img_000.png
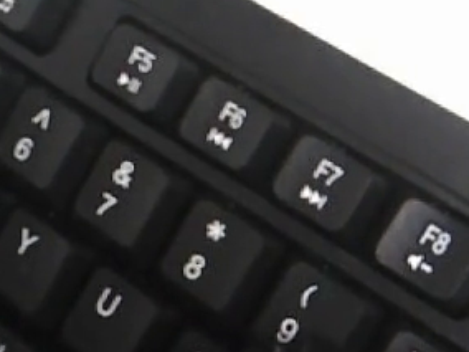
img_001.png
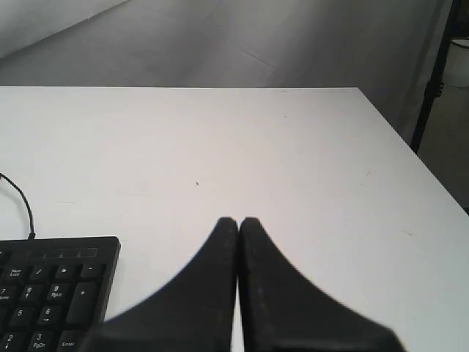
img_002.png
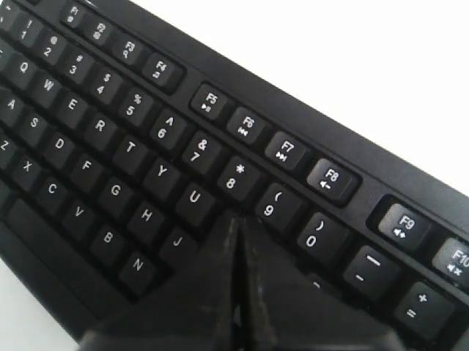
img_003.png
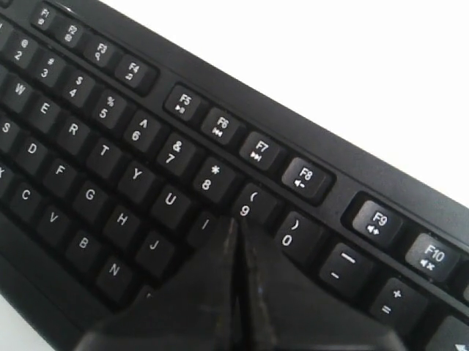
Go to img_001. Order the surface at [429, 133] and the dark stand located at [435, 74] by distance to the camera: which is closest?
The dark stand located at [435, 74]
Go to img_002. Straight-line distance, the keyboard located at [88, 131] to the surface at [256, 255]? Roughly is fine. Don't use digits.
Four inches
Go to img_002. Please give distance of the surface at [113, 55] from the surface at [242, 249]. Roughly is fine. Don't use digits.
Five inches
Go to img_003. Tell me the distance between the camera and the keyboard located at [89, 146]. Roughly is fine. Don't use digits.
Six inches
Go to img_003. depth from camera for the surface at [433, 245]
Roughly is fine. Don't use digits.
Five inches
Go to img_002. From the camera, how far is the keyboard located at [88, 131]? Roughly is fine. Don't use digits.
Seven inches
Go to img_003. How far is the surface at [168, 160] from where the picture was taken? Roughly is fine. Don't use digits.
Six inches
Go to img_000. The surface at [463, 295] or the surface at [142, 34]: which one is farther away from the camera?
The surface at [142, 34]
